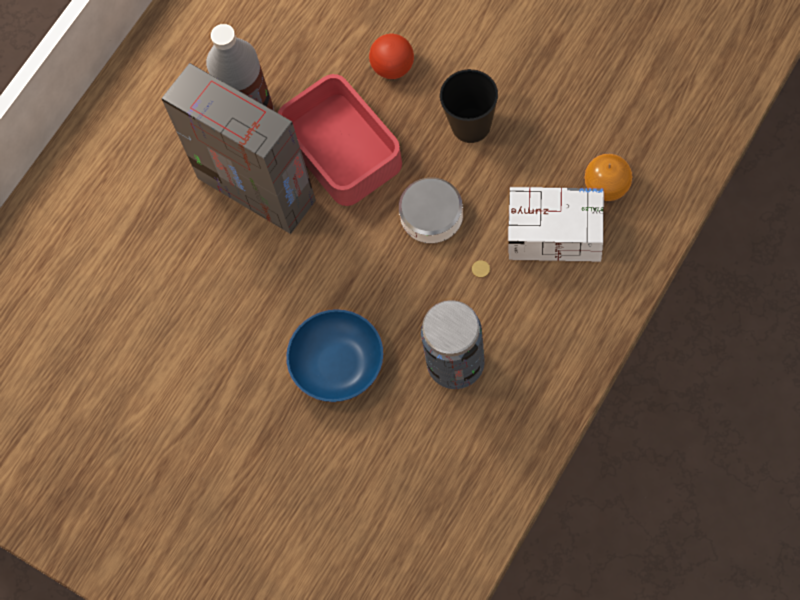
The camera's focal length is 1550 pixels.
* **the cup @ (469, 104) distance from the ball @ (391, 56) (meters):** 0.13
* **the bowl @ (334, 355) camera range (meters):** 2.03
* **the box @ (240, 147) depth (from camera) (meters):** 1.92
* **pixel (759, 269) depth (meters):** 2.75
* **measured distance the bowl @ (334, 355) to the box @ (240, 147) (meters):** 0.31
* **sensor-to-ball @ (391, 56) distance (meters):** 2.13
